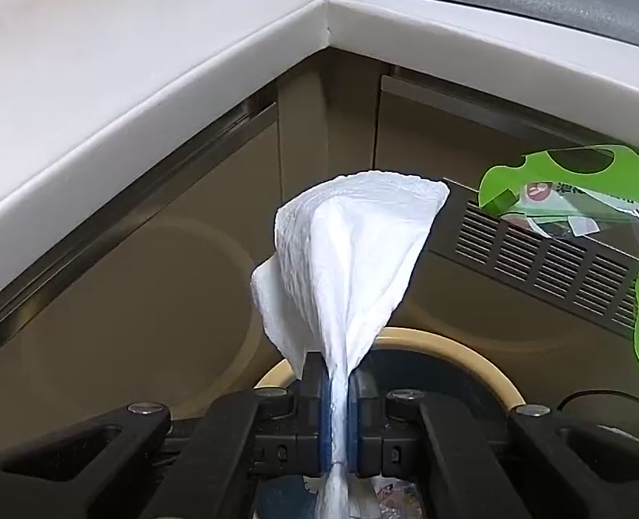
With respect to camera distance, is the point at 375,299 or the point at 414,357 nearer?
the point at 375,299

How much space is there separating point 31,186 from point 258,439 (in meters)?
0.21

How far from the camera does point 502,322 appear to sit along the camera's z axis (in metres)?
0.55

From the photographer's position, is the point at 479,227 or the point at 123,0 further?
the point at 479,227

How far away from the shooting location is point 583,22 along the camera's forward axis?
0.38m

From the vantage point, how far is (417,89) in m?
0.44

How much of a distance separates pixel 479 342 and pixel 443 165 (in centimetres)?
21.2

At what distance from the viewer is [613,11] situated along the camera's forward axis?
376 mm

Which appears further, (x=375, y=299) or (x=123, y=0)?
(x=123, y=0)

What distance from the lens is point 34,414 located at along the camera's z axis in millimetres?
334

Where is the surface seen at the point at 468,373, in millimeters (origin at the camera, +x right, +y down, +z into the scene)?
(157, 123, 587)

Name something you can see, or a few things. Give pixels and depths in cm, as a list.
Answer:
- white L-shaped counter (108, 59): 34.3 cm
- white paper towel (355, 252): 14.5 cm
- round bin (498, 379): 55.8 cm

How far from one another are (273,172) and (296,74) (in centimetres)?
8.5

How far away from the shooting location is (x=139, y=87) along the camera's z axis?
1.030ft

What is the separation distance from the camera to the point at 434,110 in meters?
0.45

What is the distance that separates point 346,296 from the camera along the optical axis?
0.14 meters

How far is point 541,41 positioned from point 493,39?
3.7 cm

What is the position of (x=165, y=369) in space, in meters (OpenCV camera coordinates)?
(-0.128, 0.092, 0.461)
